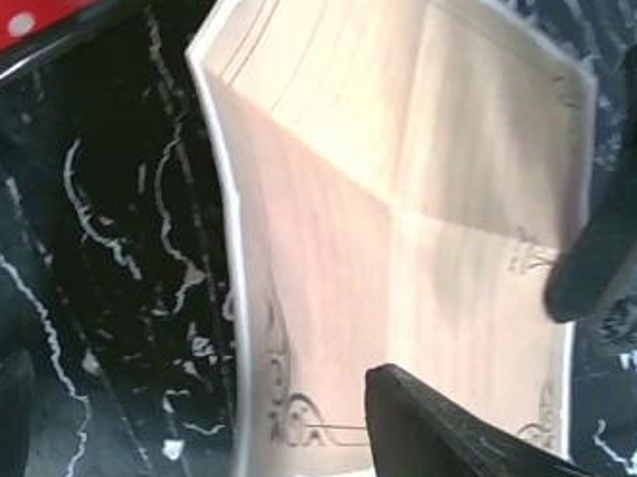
1. What's the camera depth reading for the surface at [149, 168]? Give it in inches. Format: JSON
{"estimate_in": 8.0}
2. Can you tell how far the surface at [20, 124] is from the camera? Give it in inches. Format: JSON
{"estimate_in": 7.0}
3. the depth at the surface at [391, 356]? Give it in inches. Format: JSON
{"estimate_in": 10.5}
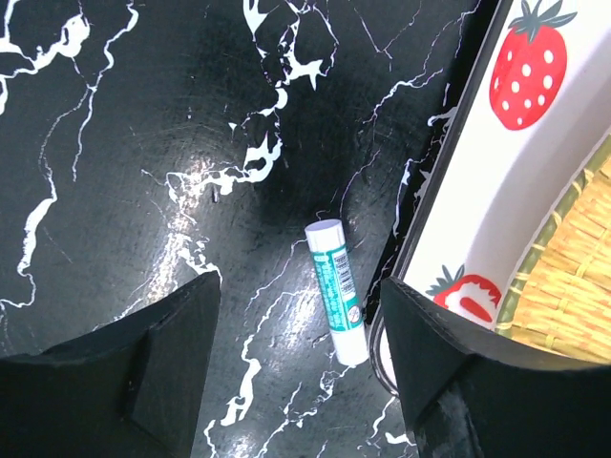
4. What's the camera depth reading for the surface at [444, 217]? Give it in inches. Format: JSON
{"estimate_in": 8.0}
5. Can you tell how far the surface at [11, 306] is from the camera? Give it in inches. Format: JSON
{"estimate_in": 8.3}
6. the depth at the surface at [494, 325]? Give it in inches. Format: JSON
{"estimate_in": 7.3}
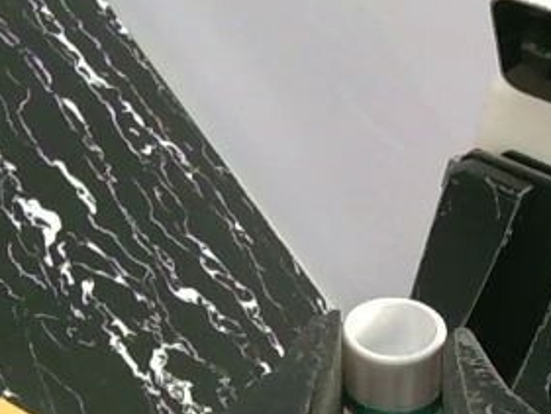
7. What's the camera depth reading for the surface at [165, 183]? Give it in inches. Format: JSON
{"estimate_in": 29.3}
8. Can you tell how far the surface at [173, 191] is from the camera? Give it in inches. Format: JSON
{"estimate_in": 29.4}
9. the depth at the surface at [338, 195]? Give it in inches. Format: JSON
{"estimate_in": 34.5}
